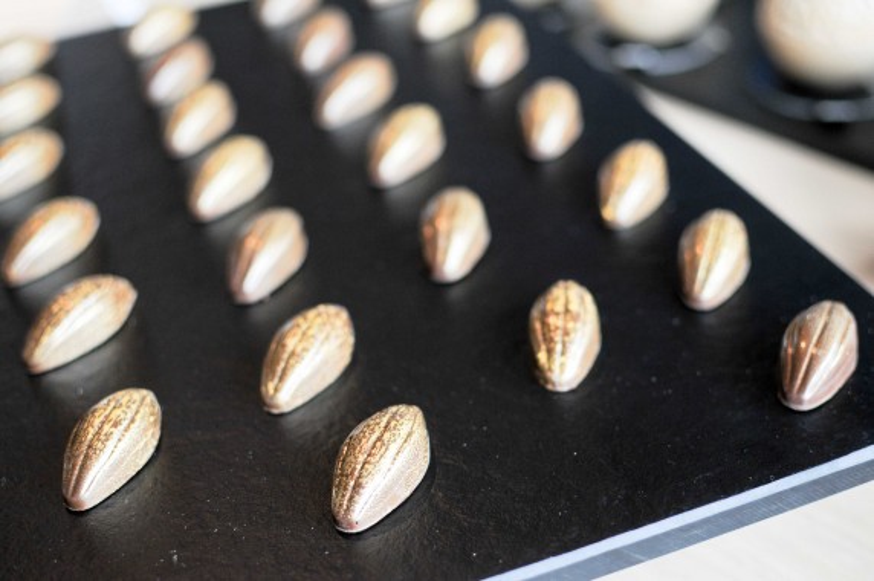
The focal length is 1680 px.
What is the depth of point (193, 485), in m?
0.396
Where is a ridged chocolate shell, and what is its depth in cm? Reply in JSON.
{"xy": [379, 467], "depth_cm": 38.2}
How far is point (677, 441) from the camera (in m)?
0.391
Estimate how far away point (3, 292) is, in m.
0.476
